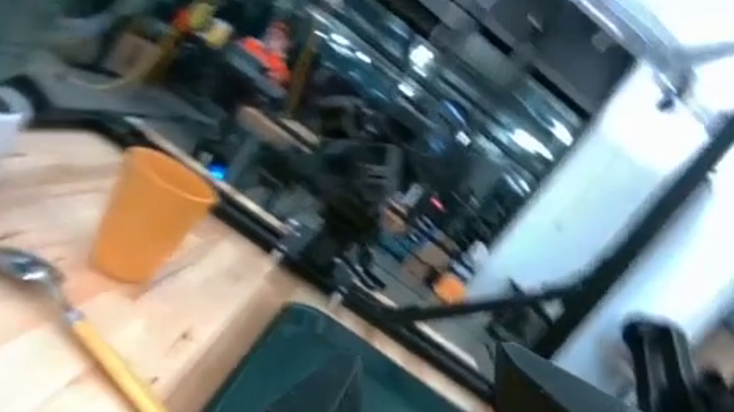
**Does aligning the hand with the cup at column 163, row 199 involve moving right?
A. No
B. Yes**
A

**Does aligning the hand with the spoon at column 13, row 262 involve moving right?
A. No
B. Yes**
A

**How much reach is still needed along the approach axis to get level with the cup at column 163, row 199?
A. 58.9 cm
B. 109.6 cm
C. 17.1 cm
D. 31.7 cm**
D

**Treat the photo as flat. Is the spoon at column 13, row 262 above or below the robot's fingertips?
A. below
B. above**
B

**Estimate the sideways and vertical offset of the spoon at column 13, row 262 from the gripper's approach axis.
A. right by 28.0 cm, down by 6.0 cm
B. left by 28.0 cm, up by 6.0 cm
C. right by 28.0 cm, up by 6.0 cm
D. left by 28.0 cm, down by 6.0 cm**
D

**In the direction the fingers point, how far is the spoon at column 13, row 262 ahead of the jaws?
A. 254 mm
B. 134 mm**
A

